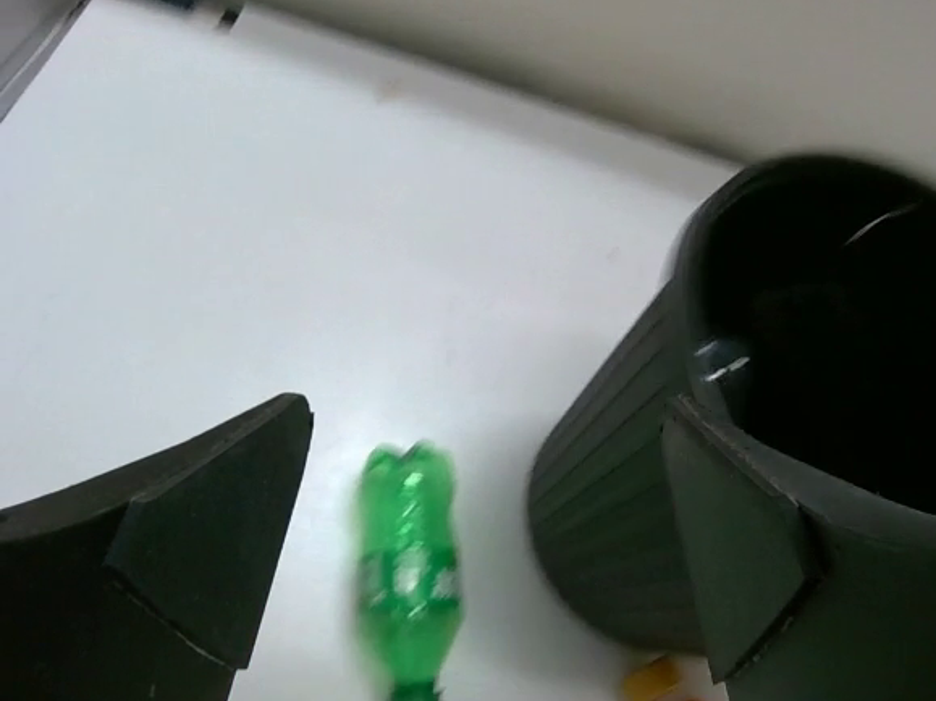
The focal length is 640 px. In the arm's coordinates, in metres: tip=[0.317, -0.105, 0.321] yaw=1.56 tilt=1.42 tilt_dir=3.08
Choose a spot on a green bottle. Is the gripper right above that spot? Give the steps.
Green bottle: at (408, 566)
Where the gripper would land: (343, 595)
Error right in the image: about 0.028 m
Error up in the image: about 0.008 m
Image right, in the arm's axes = (cos(yaw), sin(yaw)) = (cos(1.56), sin(1.56)) = (0.011, 1.000)
Image up, in the arm's axes = (-sin(yaw), cos(yaw)) = (-1.000, 0.011)
Move = error right * image right + error up * image up = 0.028 * (0.011, 1.000) + 0.008 * (-1.000, 0.011) = (-0.008, 0.028) m
Goal = tip + move = (0.317, -0.105) + (-0.008, 0.028) = (0.309, -0.077) m
Length of the move = sqrt((-0.008)^2 + 0.028^2) = 0.029 m
Lined up (within 0.02 m)? 0.029 >= 0.02, so no
